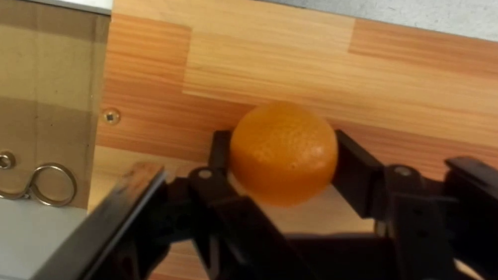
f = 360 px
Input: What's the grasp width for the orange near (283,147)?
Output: 4.2 cm.
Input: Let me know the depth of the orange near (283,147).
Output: 13.8 cm.
